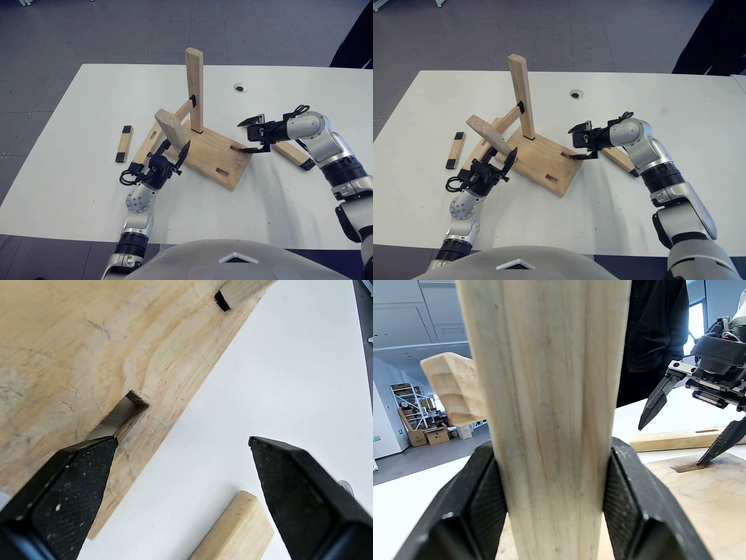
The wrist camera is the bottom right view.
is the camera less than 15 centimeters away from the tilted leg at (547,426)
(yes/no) yes
